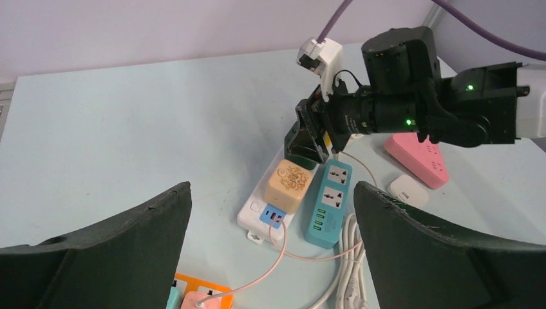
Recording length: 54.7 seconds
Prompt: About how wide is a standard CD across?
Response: A standard CD is about 12 centimetres across.

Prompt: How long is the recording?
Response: The recording is 54.7 seconds long.

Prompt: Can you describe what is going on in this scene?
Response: A dark robot arm reaches in from the right over a white table, with its gripper close to some small coloured parts. Several cables run across the table, and two large black gripper fingers show at the bottom of the view.

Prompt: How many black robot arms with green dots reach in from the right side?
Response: One

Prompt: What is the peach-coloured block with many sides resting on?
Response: A long pale base

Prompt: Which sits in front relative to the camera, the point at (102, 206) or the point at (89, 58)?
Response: The point at (102, 206)

